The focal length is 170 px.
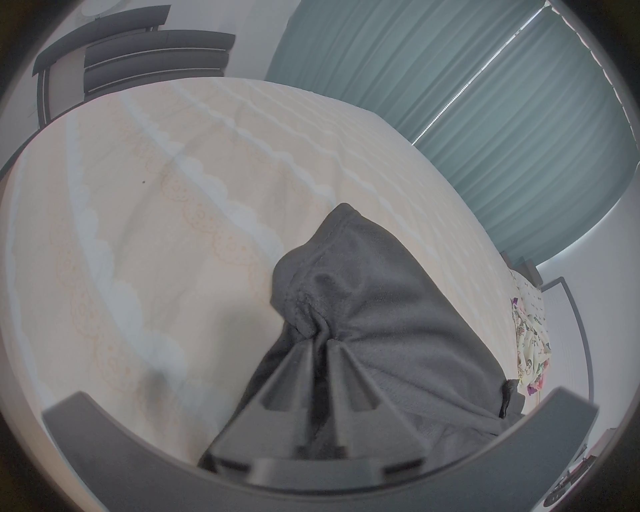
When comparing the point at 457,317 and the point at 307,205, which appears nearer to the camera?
the point at 307,205

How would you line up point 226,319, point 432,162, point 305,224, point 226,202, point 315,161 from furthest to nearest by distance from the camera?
point 432,162
point 315,161
point 305,224
point 226,202
point 226,319

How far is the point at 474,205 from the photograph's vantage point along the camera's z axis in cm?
115.4

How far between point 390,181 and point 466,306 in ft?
0.74

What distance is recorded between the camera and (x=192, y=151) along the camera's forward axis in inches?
4.06

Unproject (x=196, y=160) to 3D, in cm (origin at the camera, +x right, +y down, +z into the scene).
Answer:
(-9.2, -7.0, 10.1)

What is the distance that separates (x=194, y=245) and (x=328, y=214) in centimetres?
10.4

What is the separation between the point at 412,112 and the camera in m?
1.02

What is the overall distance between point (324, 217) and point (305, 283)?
0.06 m

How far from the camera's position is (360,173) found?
8.53 inches

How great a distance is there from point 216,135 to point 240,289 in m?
0.15

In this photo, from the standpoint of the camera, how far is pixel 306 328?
99 mm

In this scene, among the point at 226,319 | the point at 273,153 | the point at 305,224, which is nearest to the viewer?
the point at 226,319

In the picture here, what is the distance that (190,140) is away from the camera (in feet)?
0.35

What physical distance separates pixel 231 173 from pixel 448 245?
33.3 cm

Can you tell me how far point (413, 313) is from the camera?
0.452 feet

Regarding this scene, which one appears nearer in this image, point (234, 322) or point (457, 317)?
point (234, 322)

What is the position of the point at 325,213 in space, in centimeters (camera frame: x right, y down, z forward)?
(0.4, -3.5, 14.2)

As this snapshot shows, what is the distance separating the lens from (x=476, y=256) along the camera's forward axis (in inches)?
14.20

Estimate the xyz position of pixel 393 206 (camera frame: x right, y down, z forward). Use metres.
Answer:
(0.097, -0.065, 0.213)

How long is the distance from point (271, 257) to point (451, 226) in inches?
16.11

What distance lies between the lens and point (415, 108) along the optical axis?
0.99 m

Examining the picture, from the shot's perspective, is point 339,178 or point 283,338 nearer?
point 283,338
